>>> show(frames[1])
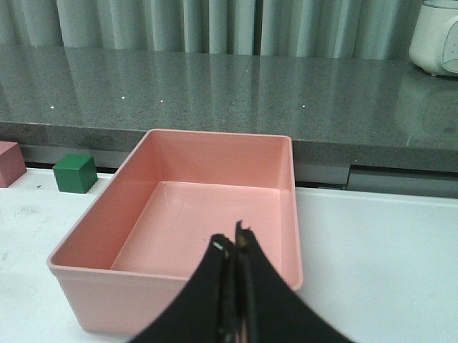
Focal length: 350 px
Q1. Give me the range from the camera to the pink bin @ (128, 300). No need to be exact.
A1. The camera is 13 inches from the pink bin @ (128, 300).

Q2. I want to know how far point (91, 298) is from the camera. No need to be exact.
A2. Roughly 14 inches.

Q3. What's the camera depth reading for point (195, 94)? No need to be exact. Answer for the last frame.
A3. It's 31 inches away.

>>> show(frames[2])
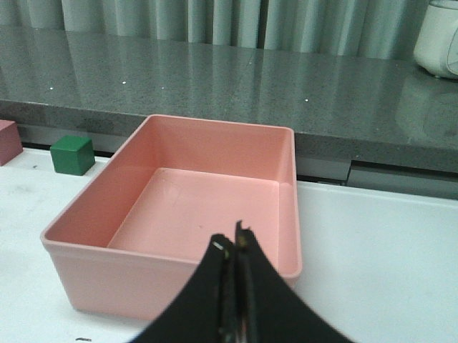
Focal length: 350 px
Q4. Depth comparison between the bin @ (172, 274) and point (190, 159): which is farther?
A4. It's point (190, 159).

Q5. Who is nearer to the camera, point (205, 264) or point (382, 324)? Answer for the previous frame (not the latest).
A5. Point (205, 264) is closer to the camera.

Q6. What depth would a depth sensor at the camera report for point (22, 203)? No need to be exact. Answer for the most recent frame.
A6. It's about 21 inches away.

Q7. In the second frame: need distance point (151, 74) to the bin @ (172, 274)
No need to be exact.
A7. That's roughly 23 inches.

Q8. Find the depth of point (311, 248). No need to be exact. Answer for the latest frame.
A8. 19 inches or so.

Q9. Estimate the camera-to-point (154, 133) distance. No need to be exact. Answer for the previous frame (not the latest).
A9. It's roughly 23 inches from the lens.

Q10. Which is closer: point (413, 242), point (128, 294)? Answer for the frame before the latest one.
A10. Closer: point (128, 294)

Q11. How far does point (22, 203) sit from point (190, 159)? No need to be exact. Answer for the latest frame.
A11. About 10 inches.

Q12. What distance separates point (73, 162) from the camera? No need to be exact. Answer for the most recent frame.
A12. That's 23 inches.

